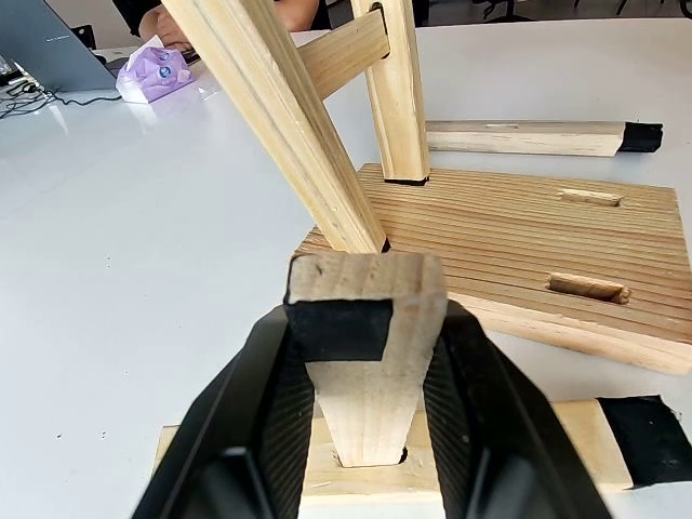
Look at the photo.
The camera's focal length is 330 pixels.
<question>What distance is the short crossbar at pixel 367,358 from the camera at, in meters?</question>
<answer>0.075 meters</answer>
<question>Say the depth of the point at 666,331. (in meters)</question>
<answer>0.157 meters</answer>
<question>Nearer to camera: the point at 121,307, or the point at 250,17?</question>
<answer>the point at 250,17</answer>
<question>What depth does the camera see the point at 336,479 at, in meters?</question>
<answer>0.128 meters</answer>
<question>Could you estimate how far the point at 85,361 is from the camera, in meters?</question>
<answer>0.226 meters</answer>
<question>quick q: the point at 115,479 under 0.12 meters from the cam? Write 1 for yes and 0 for no.</question>
<answer>0</answer>
